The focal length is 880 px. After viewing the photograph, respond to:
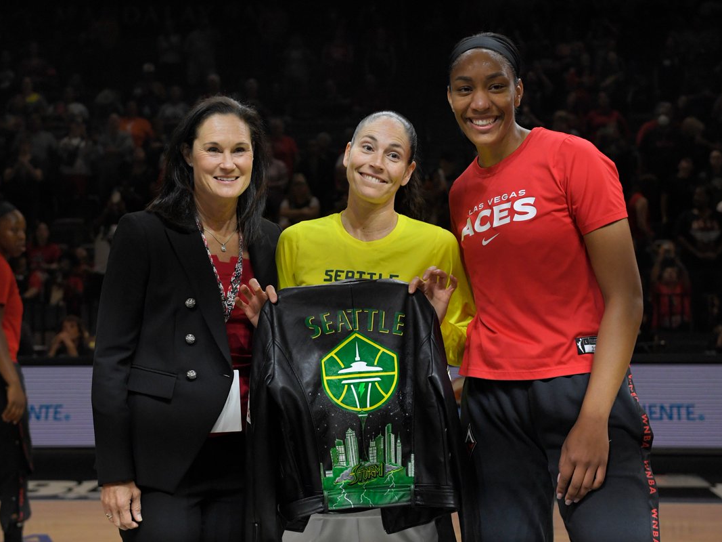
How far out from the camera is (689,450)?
22.3ft

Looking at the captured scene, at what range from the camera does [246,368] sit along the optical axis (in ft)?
8.51

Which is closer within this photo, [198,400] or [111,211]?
[198,400]

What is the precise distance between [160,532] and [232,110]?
1.24 meters

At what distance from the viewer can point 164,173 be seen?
2.75m

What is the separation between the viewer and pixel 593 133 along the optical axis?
10701mm

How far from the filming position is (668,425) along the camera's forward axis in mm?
6805

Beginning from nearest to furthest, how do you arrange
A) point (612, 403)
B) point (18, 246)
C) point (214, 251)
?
point (612, 403) → point (214, 251) → point (18, 246)

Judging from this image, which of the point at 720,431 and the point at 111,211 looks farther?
the point at 111,211

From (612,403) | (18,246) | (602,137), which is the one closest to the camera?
(612,403)

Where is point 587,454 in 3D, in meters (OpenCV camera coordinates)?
(0.56, 0.45, 2.16)

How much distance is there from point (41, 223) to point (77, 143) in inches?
65.4

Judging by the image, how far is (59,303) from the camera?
9.13 m

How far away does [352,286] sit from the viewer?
2.45m

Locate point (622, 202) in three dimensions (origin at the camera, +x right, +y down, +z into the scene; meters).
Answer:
(0.68, -0.18, 2.27)

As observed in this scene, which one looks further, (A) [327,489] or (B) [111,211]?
(B) [111,211]

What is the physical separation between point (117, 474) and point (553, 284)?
4.23ft

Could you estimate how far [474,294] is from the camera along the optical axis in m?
2.53

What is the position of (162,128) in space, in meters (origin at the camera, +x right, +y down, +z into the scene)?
(-2.70, -1.94, 12.03)

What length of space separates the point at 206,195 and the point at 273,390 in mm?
696

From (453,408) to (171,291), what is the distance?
867mm

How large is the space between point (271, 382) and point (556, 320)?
2.53 feet

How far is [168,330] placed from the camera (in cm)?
251
